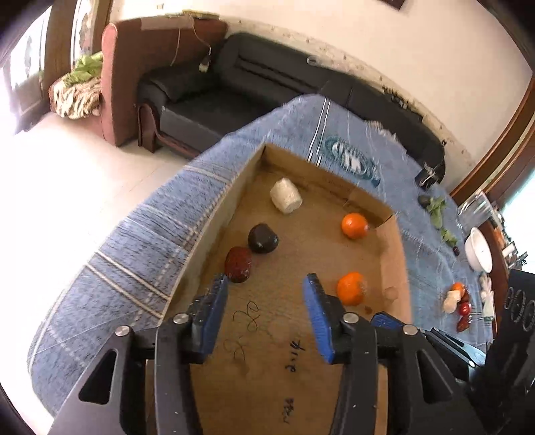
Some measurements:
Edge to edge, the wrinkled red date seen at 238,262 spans 22 mm.
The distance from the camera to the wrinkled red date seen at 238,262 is 161 mm.
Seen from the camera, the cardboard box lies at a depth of 122 mm.
